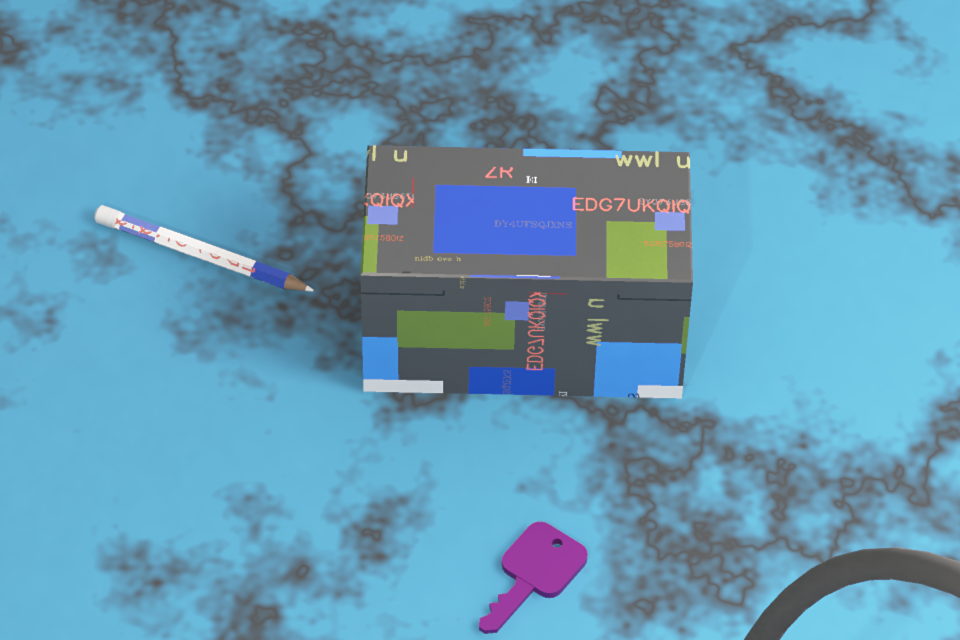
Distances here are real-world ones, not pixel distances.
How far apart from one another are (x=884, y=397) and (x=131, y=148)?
0.315 m

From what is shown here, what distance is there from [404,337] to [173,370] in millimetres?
95

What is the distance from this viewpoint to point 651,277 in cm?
120.2

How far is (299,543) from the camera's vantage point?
1.215m

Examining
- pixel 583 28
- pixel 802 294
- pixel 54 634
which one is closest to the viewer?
pixel 54 634

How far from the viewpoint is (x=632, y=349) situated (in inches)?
48.55

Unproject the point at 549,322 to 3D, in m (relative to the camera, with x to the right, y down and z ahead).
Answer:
(0.025, 0.001, 1.221)

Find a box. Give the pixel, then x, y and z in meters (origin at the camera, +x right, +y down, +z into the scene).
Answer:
(526, 271), at (0.017, -0.017, 1.203)

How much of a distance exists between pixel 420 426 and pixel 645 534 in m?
0.095

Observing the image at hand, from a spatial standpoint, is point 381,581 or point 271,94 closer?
point 381,581

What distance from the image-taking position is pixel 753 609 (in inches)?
47.23

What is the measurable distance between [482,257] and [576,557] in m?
0.113

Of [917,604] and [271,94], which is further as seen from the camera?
[271,94]

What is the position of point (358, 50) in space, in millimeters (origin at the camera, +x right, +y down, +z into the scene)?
(-50, -110, 1364)

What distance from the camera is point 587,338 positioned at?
4.030 ft

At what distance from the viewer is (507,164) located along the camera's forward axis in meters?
1.234

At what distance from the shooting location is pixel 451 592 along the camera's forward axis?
1203 mm

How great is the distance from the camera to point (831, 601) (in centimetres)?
120.2
